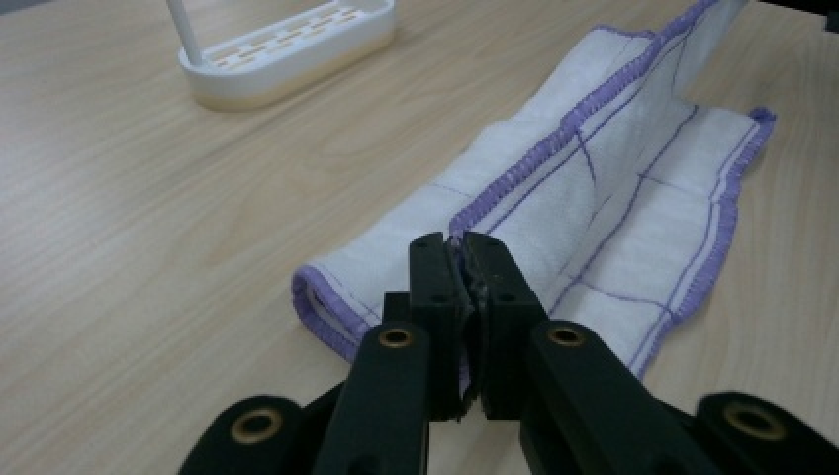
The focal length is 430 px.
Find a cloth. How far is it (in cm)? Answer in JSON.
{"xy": [596, 181], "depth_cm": 18.6}
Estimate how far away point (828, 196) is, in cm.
23.5
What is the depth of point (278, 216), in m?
0.21
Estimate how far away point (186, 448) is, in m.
0.14
